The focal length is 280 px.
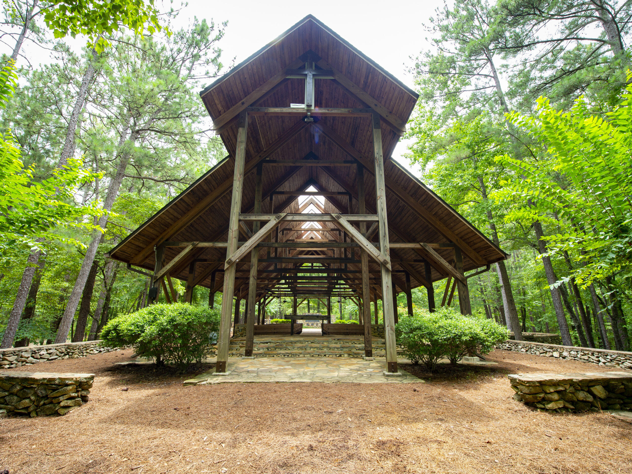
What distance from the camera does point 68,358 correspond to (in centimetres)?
805

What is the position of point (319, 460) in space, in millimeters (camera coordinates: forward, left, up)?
(2424, -29, -1943)

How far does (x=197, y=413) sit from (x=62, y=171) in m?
4.90

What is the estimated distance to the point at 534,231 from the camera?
12.8 metres

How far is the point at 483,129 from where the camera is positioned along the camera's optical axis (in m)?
10.6

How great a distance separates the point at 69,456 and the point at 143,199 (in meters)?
11.7

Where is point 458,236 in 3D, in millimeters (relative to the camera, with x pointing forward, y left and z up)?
(8047, -4116, 25)

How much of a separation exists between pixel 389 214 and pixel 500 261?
3559mm

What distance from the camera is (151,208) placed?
12453 mm

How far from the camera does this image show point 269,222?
6.04 meters

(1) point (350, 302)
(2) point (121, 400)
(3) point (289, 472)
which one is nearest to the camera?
(3) point (289, 472)

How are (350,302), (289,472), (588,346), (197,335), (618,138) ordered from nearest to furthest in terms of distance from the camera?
(289,472) → (618,138) → (197,335) → (588,346) → (350,302)

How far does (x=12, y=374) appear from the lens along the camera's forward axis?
380 centimetres

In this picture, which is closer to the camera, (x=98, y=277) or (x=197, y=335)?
(x=197, y=335)

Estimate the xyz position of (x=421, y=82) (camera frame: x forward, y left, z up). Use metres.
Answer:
(13.73, -5.21, 7.64)

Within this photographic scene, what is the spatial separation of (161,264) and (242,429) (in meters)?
6.63

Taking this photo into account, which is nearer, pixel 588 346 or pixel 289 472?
pixel 289 472

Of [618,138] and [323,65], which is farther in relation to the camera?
[323,65]

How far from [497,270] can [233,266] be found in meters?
14.5

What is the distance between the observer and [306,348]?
9.00 m

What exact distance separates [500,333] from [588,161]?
426 cm

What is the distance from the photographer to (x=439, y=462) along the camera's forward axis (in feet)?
7.76

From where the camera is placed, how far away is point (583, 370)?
6422 millimetres
